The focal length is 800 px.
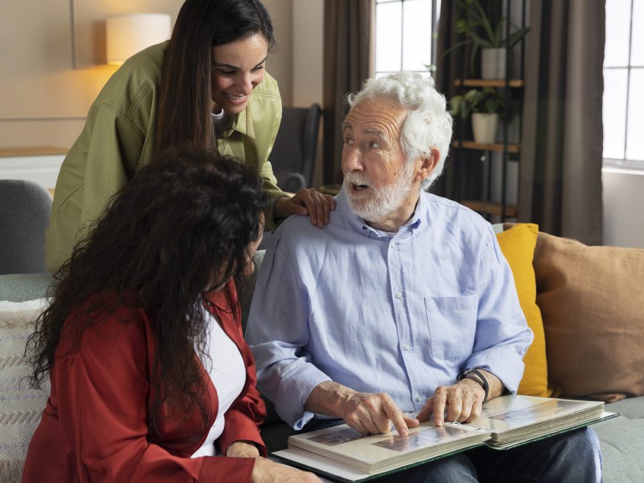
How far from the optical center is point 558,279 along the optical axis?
2.33m

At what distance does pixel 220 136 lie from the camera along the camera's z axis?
2082 mm

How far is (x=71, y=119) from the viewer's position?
241 inches

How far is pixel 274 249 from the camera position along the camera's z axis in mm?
1939

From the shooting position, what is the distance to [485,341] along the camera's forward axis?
1.98m

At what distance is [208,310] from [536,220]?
3.33m

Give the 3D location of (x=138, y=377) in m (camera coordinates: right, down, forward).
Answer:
(-0.29, 0.21, 1.26)

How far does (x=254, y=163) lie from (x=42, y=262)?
3.48ft

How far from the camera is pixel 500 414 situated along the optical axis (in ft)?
5.56

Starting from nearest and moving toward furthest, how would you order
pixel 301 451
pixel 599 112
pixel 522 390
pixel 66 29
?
pixel 301 451 → pixel 522 390 → pixel 599 112 → pixel 66 29

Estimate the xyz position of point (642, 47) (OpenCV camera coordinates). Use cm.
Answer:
(164, -100, 413)

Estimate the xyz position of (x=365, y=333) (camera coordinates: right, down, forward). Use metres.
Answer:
(0.10, 0.21, 1.86)

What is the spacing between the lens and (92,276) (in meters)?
1.27

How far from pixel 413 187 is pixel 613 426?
80 cm

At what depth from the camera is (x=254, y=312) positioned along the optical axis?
1.89 m

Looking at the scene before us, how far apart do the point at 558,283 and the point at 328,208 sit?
784 millimetres

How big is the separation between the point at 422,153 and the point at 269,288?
496 mm

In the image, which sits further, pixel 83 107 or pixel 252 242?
pixel 83 107

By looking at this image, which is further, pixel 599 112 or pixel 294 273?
pixel 599 112

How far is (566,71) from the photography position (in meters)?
4.17

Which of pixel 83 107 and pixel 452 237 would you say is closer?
pixel 452 237

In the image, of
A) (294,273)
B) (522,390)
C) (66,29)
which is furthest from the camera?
(66,29)

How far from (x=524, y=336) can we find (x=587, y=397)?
1.45ft
